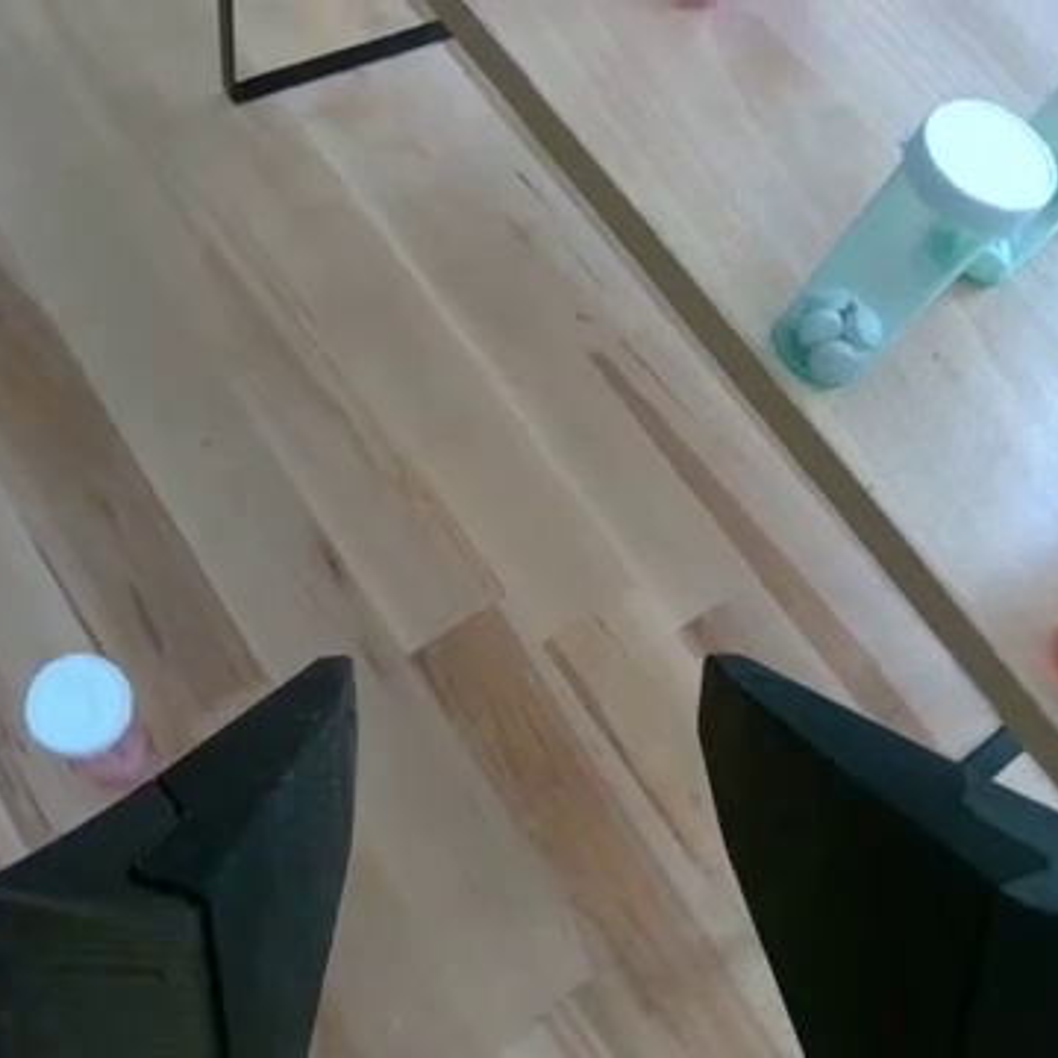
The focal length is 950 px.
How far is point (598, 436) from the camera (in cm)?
38.1
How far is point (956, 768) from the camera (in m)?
0.076
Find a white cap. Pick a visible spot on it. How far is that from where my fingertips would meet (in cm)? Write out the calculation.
Where the fingertips would meet: pixel (547, 692), depth ≈ 10.9 cm
White cap: pixel (980, 163), depth ≈ 16.6 cm
Forward = object depth - fingertip depth = 16.6 - 10.9 = 5.7 cm
Right of the fingertips ≈ 8.2 cm
Down from the fingertips ≈ -8.3 cm
Distance = √(forward² + right² + down²) = √(5.7² + 8.2² + (-8.3)²) = 13.0 cm
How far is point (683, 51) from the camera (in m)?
0.258
